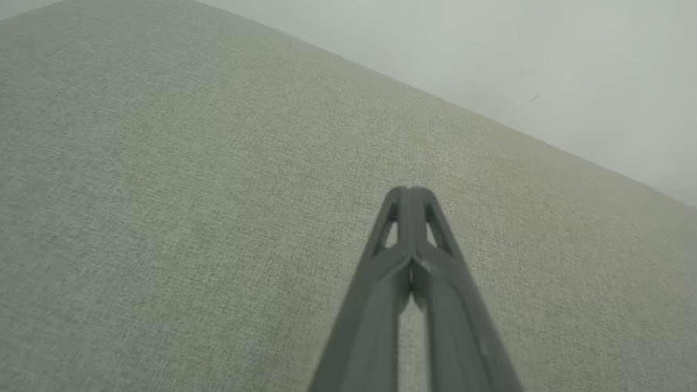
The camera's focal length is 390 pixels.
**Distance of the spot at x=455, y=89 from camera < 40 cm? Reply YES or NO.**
NO

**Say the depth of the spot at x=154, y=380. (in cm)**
Depth: 15.9 cm.

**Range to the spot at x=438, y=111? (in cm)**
39.7 cm.

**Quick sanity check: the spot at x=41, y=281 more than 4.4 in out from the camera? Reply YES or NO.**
YES

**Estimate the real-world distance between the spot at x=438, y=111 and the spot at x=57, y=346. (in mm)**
Around 348 mm, point to point.

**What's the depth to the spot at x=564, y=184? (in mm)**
Approximately 363 mm.

